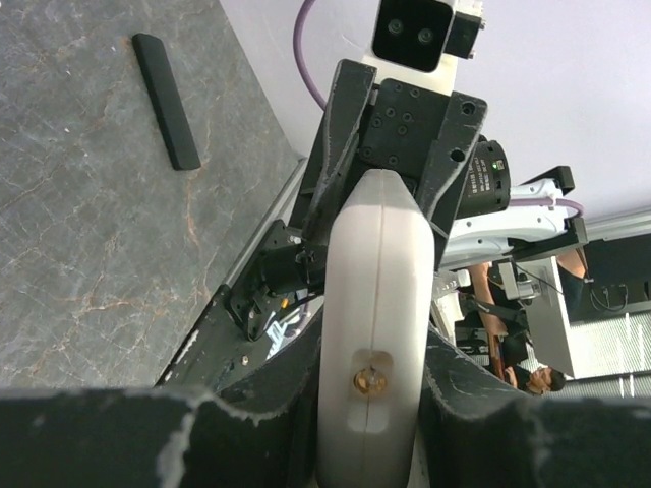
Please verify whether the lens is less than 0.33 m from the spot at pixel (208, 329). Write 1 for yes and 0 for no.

0

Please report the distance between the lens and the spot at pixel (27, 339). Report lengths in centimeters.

It's about 33.5 cm away.

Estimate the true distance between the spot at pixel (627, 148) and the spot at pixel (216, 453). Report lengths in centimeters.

Just about 86.1 cm.

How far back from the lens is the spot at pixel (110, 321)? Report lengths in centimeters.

39.7 cm.

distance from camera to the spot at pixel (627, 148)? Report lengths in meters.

Around 0.701 m.

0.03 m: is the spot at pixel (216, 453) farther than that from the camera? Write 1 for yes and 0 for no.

1

